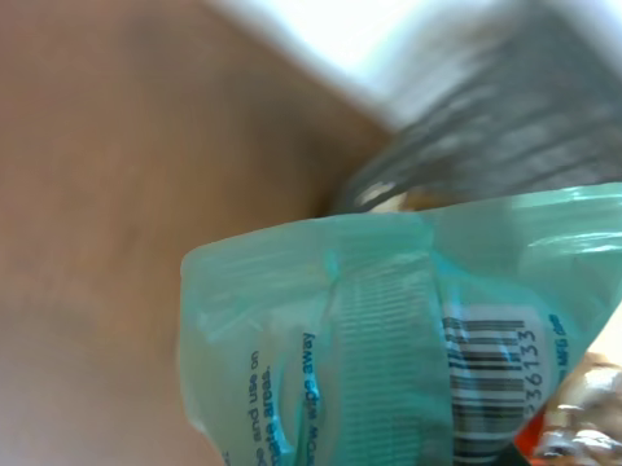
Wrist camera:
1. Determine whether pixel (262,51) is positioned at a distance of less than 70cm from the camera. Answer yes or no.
yes
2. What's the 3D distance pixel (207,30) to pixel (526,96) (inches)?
approximately 12.5in
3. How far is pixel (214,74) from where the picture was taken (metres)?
approximately 0.436m
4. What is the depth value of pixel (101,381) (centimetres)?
approximately 34.2cm
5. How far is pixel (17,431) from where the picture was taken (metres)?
approximately 0.314m
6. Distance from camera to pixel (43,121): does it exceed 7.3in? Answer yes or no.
yes
